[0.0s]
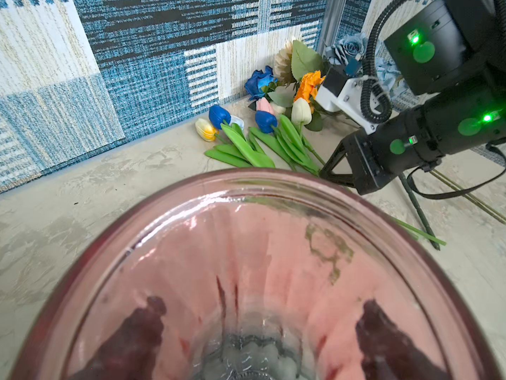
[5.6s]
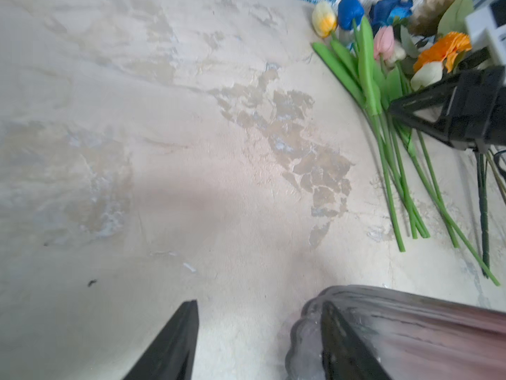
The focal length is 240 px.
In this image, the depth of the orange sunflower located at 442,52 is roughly 34 cm.
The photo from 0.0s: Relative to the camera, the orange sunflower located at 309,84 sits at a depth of 42 cm.
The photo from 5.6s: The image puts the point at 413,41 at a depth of 41 cm.
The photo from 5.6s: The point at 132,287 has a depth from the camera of 15 cm.
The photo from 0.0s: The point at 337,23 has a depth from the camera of 61 cm.
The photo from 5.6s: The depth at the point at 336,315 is 8 cm.
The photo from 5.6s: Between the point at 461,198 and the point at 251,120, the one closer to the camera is the point at 251,120.
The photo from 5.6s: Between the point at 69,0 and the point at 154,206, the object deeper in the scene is the point at 69,0.
